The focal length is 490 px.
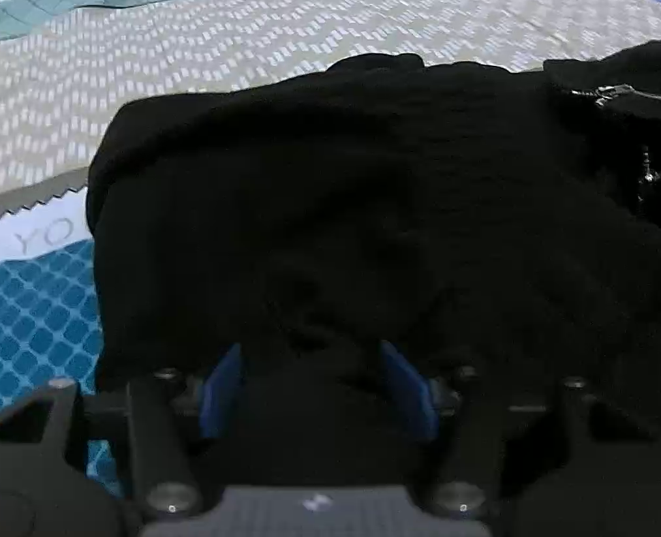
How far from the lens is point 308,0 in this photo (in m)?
0.379

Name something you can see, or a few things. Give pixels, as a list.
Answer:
- silver zipper [656,94]
- black pants [434,208]

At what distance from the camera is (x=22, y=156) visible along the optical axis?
0.238 meters

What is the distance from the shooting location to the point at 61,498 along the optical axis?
0.180 feet

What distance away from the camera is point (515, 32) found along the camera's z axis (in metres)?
0.342

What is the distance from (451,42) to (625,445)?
1.057ft

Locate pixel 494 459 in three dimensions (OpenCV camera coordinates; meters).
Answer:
(0.026, 0.030, 0.069)

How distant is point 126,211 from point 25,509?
12.1cm

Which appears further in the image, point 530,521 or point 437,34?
point 437,34

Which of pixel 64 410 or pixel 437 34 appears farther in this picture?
pixel 437 34

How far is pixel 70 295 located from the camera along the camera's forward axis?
0.175 m

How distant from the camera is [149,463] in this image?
67 mm

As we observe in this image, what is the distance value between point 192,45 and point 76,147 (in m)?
0.138

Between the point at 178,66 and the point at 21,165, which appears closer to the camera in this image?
the point at 21,165

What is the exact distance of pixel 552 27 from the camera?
35.7 centimetres

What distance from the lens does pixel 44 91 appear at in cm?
28.7

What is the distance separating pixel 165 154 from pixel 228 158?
0.079 ft

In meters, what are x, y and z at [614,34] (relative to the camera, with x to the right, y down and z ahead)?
(0.273, -0.217, 0.366)
